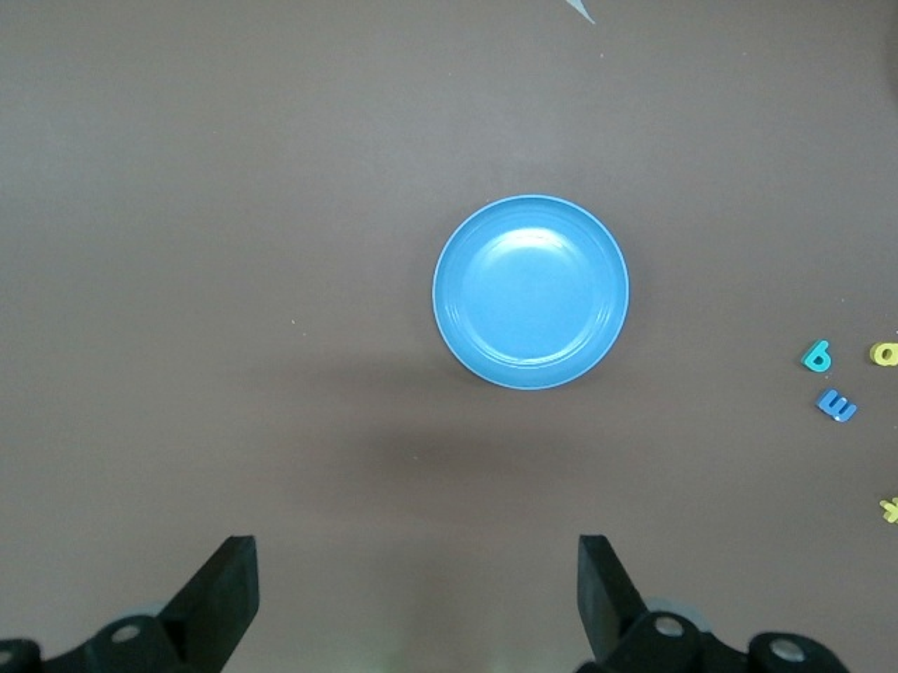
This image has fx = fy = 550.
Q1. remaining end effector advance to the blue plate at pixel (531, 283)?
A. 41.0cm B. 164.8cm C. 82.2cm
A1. A

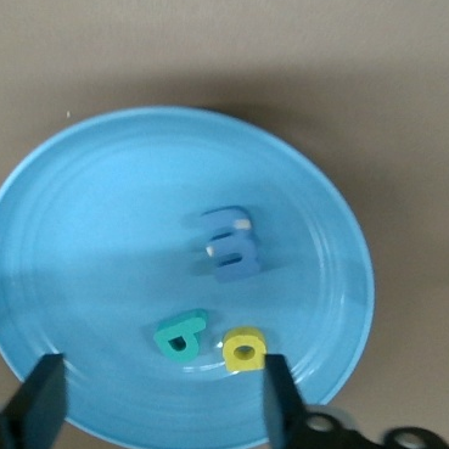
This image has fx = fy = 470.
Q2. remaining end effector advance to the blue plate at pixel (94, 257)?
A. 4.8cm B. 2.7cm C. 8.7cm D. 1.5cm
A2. C

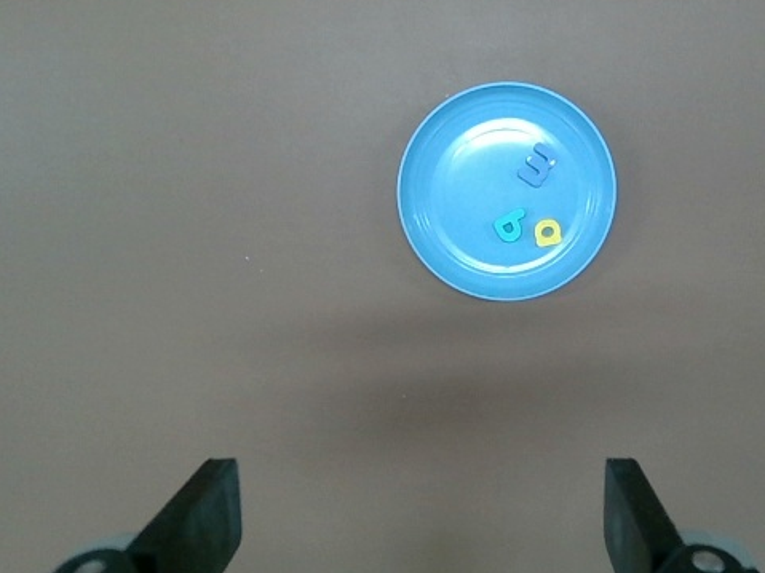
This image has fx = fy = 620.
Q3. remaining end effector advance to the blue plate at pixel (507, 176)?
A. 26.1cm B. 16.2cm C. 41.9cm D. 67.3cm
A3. C

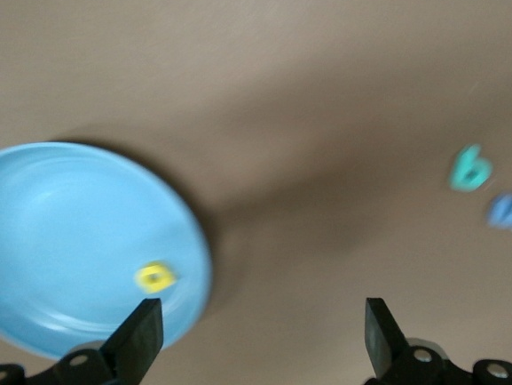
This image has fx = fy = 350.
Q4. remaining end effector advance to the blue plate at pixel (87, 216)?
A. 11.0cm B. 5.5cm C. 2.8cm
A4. A

